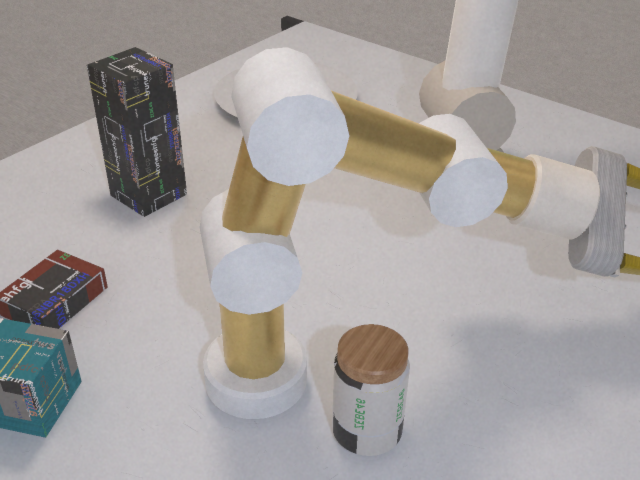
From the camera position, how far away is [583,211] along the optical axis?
0.72m

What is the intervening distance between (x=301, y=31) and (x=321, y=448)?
943mm

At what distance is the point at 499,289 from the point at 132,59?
49.7 centimetres

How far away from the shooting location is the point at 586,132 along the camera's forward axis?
1152 millimetres

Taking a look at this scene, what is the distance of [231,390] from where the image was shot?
0.70 metres

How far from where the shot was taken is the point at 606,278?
0.89m

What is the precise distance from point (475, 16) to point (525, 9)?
3459 mm

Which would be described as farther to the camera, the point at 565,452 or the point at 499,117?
the point at 499,117

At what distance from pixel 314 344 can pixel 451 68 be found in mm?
388

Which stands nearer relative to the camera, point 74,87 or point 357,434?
point 357,434

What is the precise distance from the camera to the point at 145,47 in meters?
3.65

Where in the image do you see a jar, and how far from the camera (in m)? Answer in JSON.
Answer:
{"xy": [370, 389], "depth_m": 0.630}

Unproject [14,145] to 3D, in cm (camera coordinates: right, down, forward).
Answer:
(-115.0, -35.6, 292.6)

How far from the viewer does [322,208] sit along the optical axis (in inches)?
38.91

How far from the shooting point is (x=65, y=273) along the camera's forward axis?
83.6 centimetres

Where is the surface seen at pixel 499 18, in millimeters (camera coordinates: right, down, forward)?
(206, -254, 893)

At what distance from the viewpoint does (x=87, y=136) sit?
112.6 cm

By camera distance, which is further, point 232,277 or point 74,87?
point 74,87
